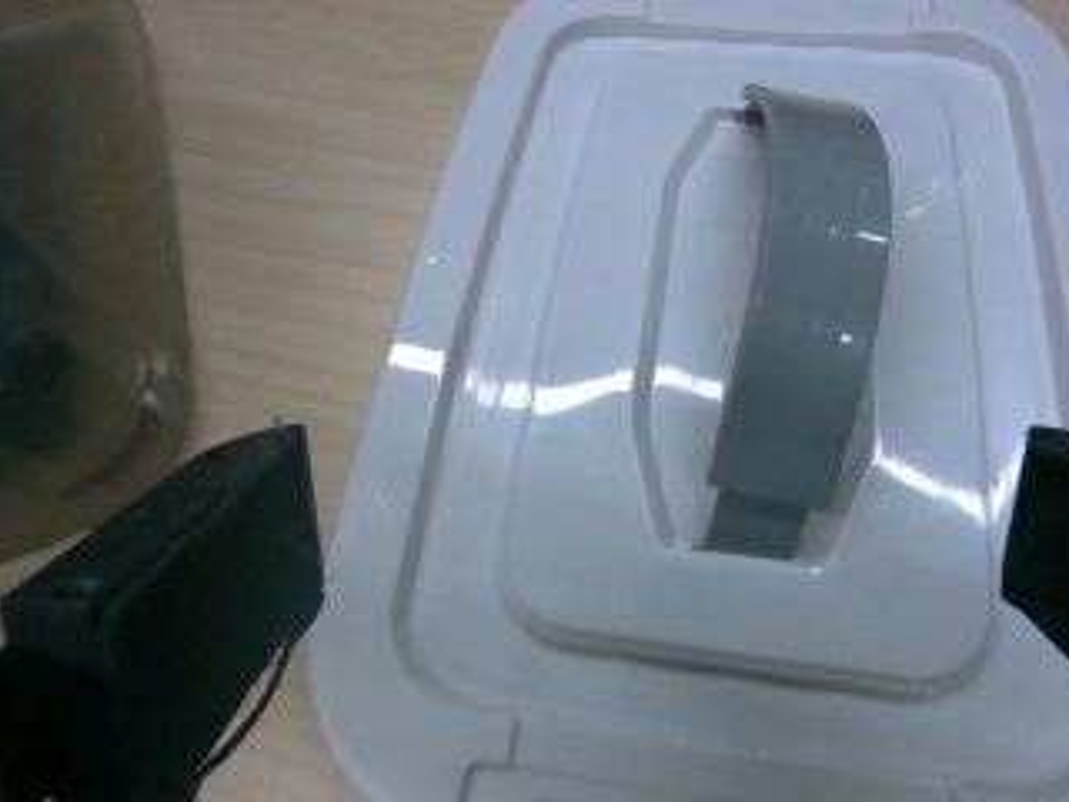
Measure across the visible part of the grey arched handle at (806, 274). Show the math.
True size ≈ 9.7 cm
Endpoints: (780, 558), (823, 102)
Size in the image = √((823 − 780)² + (558 − 102)²) = 458 px
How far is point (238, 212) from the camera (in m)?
0.21
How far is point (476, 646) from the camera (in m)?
0.15
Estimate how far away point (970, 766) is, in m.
0.14
